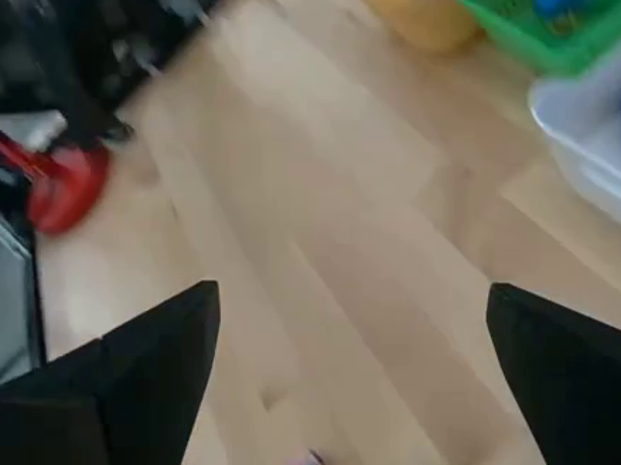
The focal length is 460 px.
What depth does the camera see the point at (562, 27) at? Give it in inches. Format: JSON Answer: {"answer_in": 13.1}
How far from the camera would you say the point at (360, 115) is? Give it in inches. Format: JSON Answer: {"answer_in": 16.7}
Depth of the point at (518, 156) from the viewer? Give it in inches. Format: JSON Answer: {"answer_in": 12.8}
